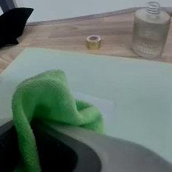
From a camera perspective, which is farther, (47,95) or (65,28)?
(65,28)

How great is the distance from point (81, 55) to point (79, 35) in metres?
0.166

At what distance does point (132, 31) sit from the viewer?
0.314 metres

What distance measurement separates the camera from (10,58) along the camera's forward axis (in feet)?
0.920

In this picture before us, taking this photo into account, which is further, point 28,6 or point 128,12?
point 28,6

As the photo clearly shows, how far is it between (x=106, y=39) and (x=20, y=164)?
0.293 m

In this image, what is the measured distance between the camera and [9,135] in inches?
3.00

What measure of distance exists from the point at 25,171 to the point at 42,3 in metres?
0.929

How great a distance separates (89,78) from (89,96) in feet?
0.084

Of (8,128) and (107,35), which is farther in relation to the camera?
(107,35)

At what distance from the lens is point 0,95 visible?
136mm

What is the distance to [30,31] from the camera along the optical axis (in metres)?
0.369

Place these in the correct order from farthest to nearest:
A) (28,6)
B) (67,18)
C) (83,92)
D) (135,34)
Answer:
(28,6)
(67,18)
(135,34)
(83,92)

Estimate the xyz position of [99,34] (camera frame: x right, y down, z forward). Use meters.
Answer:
(0.041, -0.131, 0.316)

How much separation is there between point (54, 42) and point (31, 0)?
0.681 m

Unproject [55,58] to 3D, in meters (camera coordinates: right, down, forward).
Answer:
(-0.045, -0.041, 0.179)

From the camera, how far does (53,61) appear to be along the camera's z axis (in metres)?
0.174

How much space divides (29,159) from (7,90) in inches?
3.80

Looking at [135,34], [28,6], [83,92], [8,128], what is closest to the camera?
[8,128]

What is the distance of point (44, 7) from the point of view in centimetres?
73.2

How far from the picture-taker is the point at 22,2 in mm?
696

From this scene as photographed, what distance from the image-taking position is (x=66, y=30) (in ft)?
1.133

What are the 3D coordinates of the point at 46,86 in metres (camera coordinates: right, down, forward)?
(-0.030, 0.001, 0.093)
